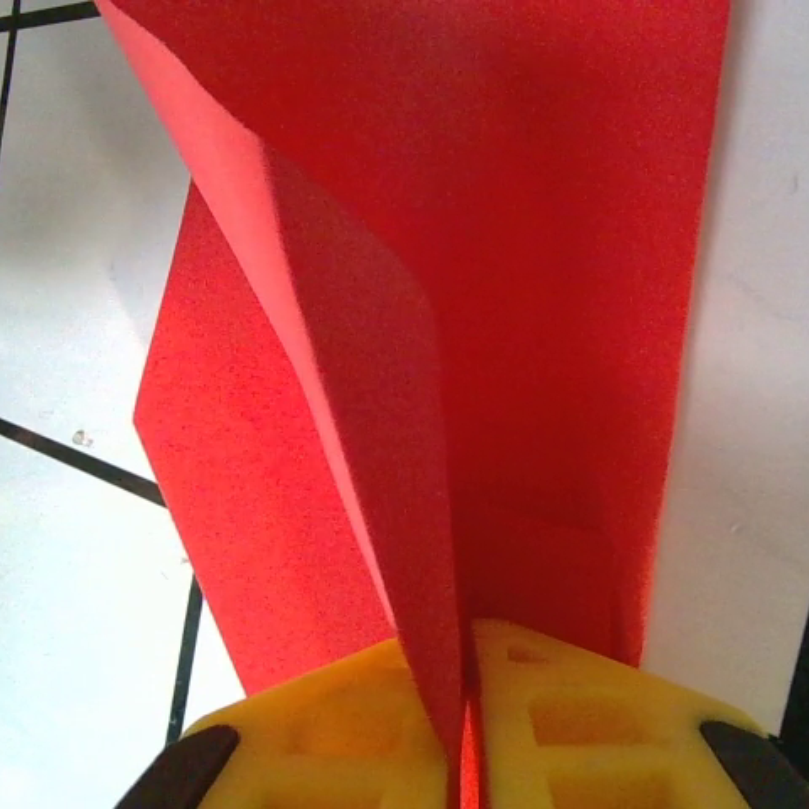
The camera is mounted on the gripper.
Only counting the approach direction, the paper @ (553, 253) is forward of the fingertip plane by 2.0 centimeters.
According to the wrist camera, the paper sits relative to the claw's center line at 5.2 centimeters up.
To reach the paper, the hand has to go right.
